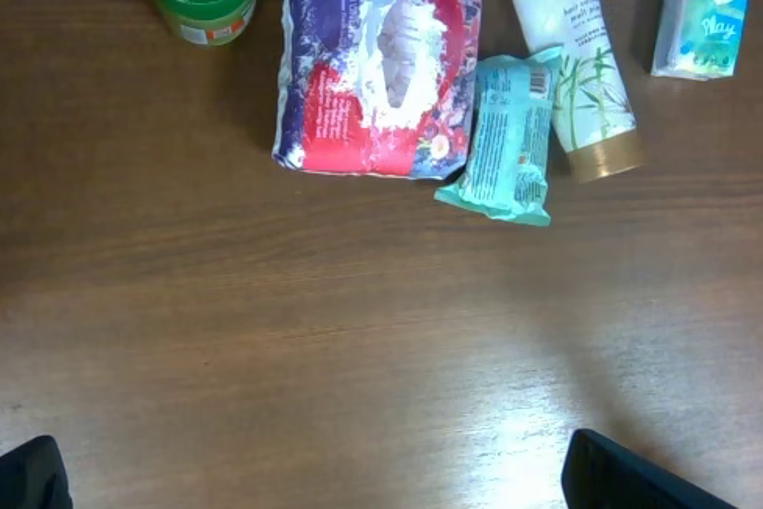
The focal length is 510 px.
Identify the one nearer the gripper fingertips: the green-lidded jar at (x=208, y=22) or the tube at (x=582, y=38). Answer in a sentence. Comparing distances from the fingertips to the green-lidded jar at (x=208, y=22) and to the tube at (x=582, y=38), the shorter one belongs to the green-lidded jar.
